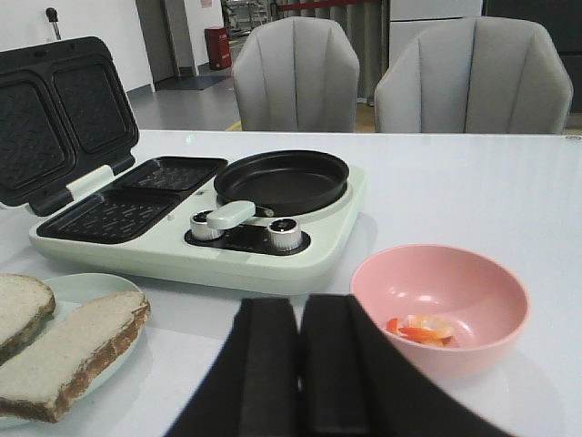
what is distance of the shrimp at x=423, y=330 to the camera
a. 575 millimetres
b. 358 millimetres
b

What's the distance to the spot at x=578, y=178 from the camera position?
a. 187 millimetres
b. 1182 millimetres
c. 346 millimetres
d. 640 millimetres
d

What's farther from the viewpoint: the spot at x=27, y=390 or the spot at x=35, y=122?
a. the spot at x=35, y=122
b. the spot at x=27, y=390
a

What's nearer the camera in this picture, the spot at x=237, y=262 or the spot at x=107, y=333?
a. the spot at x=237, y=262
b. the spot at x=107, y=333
b

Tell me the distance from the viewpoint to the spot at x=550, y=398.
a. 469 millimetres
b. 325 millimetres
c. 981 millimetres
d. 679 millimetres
b

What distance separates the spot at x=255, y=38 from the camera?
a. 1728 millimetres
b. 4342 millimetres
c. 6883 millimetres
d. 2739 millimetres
a

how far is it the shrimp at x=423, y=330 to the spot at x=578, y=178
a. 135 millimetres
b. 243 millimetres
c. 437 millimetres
c

